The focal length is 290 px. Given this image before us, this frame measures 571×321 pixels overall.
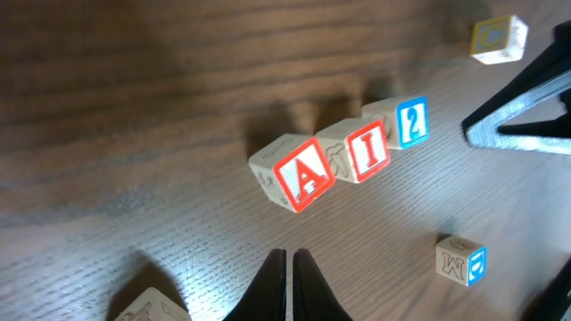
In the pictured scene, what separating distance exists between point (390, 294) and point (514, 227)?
0.737ft

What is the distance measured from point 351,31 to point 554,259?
503 millimetres

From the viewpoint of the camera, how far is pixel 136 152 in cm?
13.5

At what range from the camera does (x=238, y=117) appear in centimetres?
15.8

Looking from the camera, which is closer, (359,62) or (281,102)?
(281,102)

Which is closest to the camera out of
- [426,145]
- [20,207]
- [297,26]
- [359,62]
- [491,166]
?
[20,207]

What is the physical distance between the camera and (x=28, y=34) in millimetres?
111

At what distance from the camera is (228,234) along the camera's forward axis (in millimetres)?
163

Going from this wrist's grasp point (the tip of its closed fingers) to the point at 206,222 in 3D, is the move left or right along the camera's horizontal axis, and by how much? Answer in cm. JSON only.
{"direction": "left", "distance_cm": 4.3}

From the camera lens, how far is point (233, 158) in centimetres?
15.9

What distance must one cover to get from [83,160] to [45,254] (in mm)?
43

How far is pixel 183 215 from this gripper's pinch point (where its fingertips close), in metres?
0.08

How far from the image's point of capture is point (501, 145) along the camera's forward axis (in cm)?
17.0

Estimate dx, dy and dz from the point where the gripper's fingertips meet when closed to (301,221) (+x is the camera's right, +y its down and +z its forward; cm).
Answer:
(1.0, 0.6, 9.3)

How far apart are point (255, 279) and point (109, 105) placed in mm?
105

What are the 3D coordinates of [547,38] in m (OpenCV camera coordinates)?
(0.305, -0.144, 0.338)

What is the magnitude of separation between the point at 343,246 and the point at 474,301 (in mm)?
227

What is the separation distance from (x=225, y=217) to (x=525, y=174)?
381 mm

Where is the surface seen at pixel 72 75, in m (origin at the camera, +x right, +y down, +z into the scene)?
(-0.089, -0.036, 0.119)

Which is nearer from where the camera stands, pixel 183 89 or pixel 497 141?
pixel 183 89

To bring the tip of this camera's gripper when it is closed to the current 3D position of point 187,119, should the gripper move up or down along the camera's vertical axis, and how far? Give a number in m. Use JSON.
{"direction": "up", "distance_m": 0.054}

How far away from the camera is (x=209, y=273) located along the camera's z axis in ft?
0.53

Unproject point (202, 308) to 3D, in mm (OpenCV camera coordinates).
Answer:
(-47, 83, 161)

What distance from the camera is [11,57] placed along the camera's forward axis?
0.359ft

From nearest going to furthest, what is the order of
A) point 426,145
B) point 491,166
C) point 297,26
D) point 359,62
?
point 297,26 → point 359,62 → point 426,145 → point 491,166

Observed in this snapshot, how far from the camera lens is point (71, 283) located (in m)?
0.13

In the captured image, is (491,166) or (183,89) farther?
(491,166)
